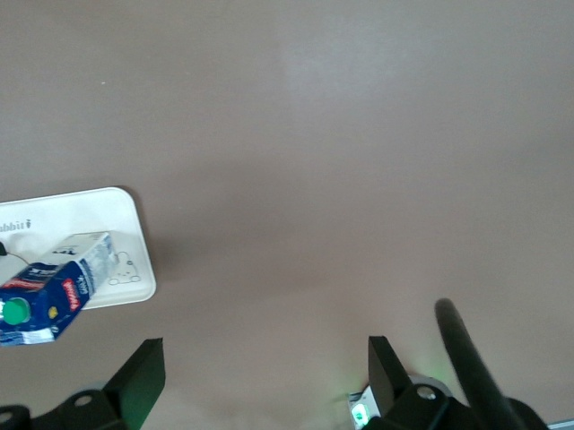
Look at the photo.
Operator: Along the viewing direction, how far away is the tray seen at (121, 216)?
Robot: 60.8 centimetres
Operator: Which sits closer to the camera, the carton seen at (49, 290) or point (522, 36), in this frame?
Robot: the carton seen at (49, 290)
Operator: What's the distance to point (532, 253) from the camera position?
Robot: 67.1 centimetres
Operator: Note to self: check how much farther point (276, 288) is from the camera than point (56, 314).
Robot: 21.5 centimetres
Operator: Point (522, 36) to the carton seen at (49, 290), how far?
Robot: 79.9 centimetres
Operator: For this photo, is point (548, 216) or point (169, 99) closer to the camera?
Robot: point (169, 99)
